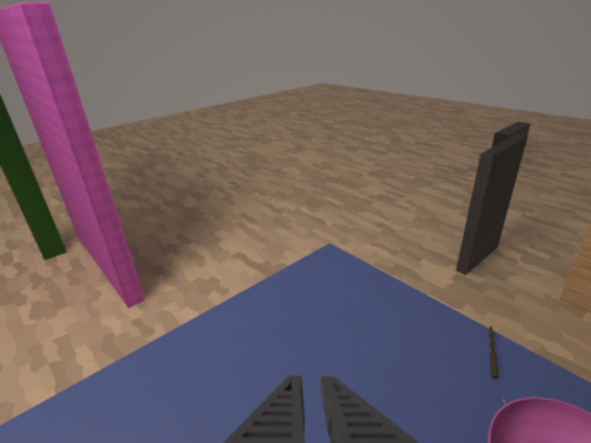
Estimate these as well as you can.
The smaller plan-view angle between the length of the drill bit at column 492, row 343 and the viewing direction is 23°.
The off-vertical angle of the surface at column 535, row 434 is 60°.
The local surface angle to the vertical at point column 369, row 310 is 90°.
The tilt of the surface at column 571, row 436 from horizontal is 38°.
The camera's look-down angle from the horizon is 30°.
